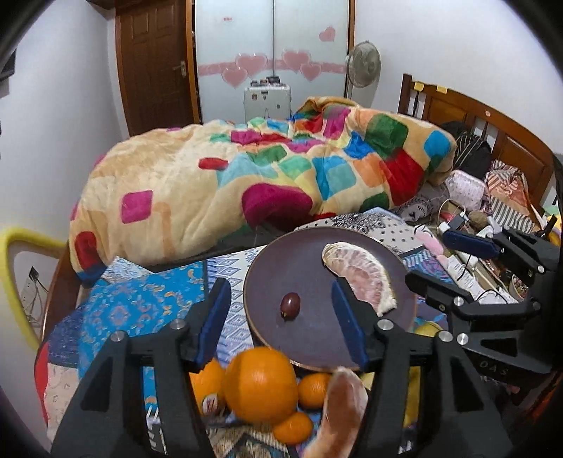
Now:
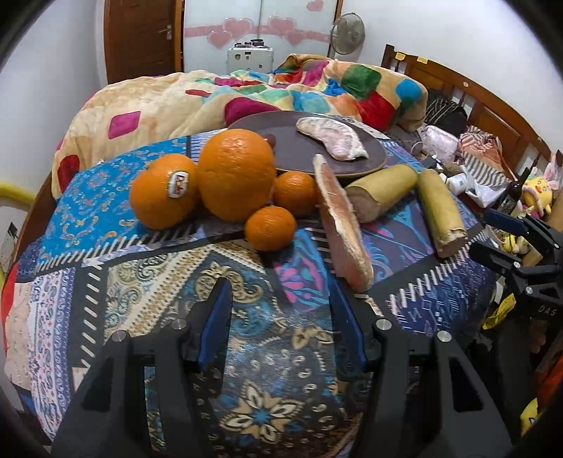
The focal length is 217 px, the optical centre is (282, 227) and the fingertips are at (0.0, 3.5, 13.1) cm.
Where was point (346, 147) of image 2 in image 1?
[375, 302]
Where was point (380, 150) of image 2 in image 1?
[410, 296]
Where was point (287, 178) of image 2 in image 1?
[311, 385]
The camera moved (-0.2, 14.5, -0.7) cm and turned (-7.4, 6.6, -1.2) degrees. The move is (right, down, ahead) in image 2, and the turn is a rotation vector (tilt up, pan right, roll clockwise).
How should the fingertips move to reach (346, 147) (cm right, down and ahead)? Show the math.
Match in image 1: (375, 302)
Lens distortion: too large to triangulate
Depth ≈ 23.1 cm
Right of the camera ≈ 7.4 cm
Down from the camera ≈ -9.2 cm
From the fingertips = (right, down, depth) - fingertips = (7.4, -9.2, 23.1) - (0.0, 3.5, 13.1) = (7.4, -12.7, 10.0) cm
Between the fingers? no
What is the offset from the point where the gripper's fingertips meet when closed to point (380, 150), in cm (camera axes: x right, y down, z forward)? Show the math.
Match in image 1: (410, 296)
Lens distortion: too large to triangulate
Depth ≈ 23.5 cm
Right of the camera ≈ 12.1 cm
Down from the camera ≈ -9.4 cm
From the fingertips = (right, down, depth) - fingertips = (12.1, -9.4, 23.5) - (0.0, 3.5, 13.1) = (12.1, -12.9, 10.4) cm
Between the fingers? no
